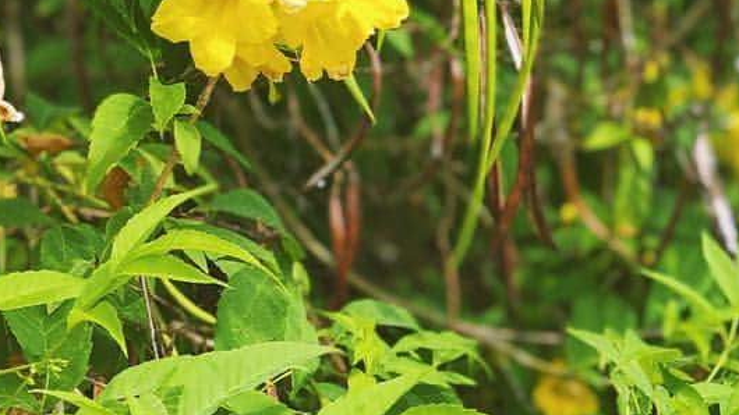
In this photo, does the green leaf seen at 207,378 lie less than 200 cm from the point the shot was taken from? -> Yes.
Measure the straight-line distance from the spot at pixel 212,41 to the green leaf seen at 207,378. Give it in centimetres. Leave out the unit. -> 11.1
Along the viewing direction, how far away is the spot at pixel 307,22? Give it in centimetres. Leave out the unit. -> 89.1
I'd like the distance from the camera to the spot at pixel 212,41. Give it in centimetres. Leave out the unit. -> 89.5
